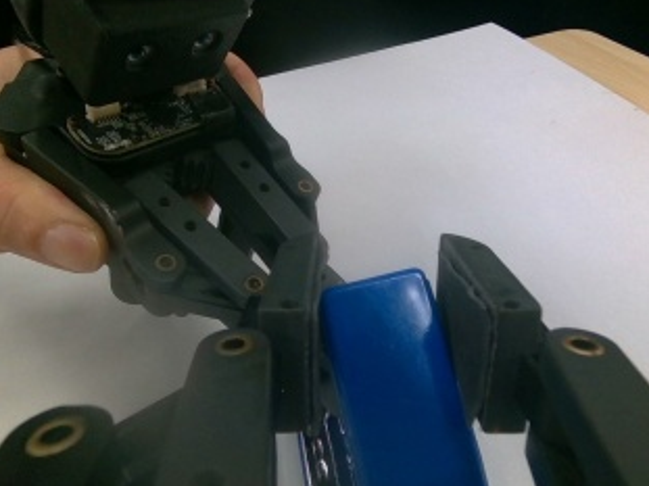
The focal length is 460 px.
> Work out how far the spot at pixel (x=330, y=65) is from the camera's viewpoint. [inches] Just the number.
16.9
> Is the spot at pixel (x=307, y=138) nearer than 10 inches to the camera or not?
no
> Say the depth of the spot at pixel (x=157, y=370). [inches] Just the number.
8.1
